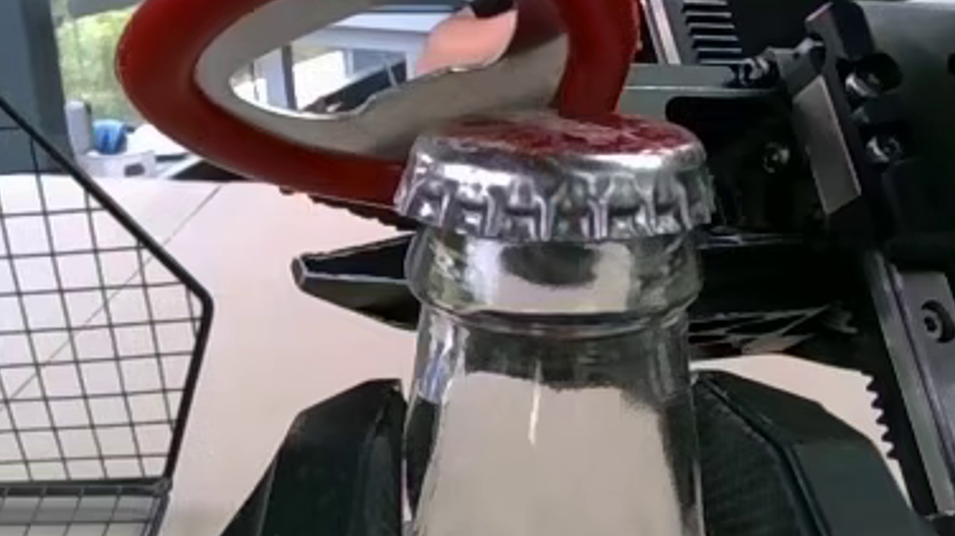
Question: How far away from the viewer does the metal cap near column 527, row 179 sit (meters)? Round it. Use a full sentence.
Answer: From the viewpoint of this photo, the metal cap near column 527, row 179 is 0.07 meters away.

